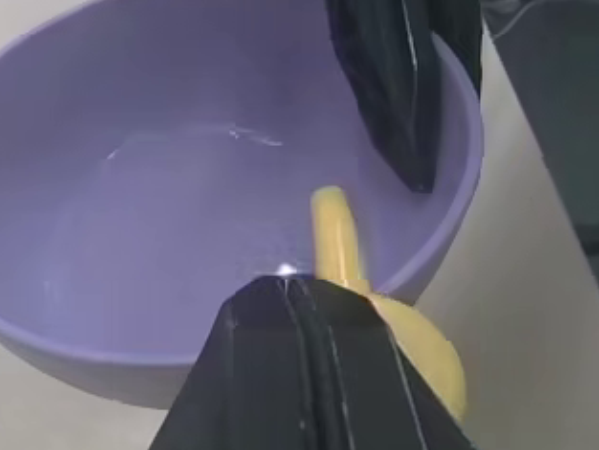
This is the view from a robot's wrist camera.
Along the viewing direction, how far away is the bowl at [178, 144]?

23.8 centimetres

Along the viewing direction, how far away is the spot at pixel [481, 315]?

33.7 centimetres

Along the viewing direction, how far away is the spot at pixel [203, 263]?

20.9 centimetres

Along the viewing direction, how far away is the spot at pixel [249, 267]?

20.1 centimetres

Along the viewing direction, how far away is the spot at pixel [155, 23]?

22.3 centimetres

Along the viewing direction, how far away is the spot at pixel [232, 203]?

22.4 centimetres

